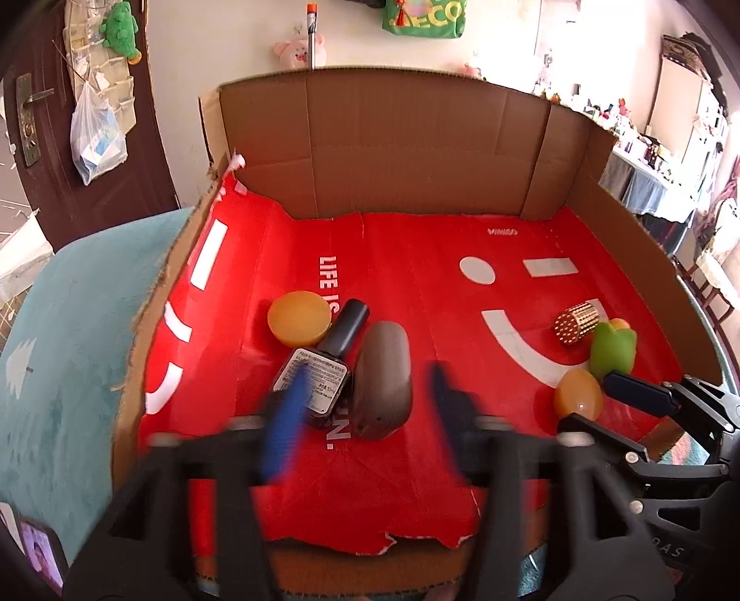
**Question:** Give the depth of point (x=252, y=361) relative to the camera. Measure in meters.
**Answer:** 0.145

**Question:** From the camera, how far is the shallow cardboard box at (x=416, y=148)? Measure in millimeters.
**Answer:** 215

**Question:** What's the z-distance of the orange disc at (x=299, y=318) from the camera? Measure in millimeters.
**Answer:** 160

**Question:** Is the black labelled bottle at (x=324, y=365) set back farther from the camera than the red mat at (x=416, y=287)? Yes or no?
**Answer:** no

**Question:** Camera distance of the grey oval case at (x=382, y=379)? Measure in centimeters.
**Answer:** 11.3

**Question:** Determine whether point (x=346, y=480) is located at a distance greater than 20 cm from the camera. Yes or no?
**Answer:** no

